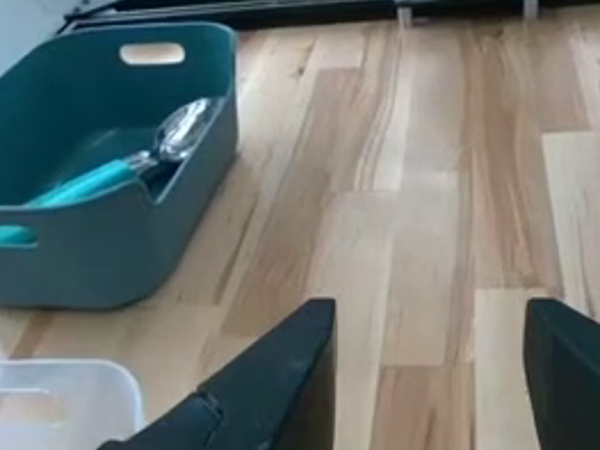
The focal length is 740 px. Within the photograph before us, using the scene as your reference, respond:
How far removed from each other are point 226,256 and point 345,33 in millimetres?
294

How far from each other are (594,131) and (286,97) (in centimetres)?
22.9

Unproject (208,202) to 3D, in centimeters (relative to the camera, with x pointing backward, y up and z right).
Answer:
(-46.3, 1.4, -5.5)

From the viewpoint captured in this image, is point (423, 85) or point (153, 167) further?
point (423, 85)

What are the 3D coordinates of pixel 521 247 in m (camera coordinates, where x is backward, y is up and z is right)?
(-0.384, -0.012, 0.118)

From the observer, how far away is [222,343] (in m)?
0.371

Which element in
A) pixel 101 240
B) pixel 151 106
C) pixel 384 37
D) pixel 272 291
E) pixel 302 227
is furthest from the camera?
pixel 384 37

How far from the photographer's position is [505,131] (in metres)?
0.474

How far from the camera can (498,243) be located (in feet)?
1.281

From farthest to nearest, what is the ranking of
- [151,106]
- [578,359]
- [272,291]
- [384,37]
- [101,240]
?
[384,37]
[151,106]
[272,291]
[101,240]
[578,359]

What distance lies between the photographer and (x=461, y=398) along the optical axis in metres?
0.317

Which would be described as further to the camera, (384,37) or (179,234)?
(384,37)

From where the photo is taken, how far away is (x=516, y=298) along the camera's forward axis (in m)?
0.356

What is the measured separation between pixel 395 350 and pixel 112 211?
0.148 meters

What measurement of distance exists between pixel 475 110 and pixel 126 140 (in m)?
0.248

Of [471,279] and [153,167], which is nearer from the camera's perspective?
[471,279]

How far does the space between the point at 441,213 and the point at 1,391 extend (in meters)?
0.245

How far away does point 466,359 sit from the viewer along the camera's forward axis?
0.333 metres

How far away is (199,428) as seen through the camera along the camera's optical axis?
0.067m

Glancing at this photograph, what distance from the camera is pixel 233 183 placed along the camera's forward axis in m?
0.482

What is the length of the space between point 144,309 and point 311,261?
0.091m

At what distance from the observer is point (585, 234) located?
382 mm

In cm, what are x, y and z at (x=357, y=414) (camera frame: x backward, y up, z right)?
(-32.2, -8.2, 2.5)
